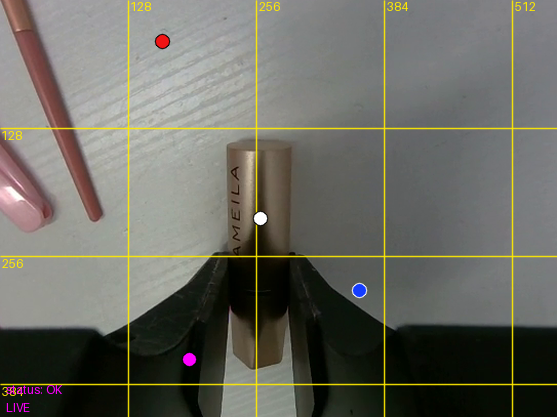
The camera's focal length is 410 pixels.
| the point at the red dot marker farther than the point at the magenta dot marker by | 6.0 cm |
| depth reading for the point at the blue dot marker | 15.4 cm |
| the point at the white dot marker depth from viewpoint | 12.5 cm |
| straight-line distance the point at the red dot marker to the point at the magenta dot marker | 10.2 cm |
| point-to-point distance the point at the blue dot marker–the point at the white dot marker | 5.4 cm |
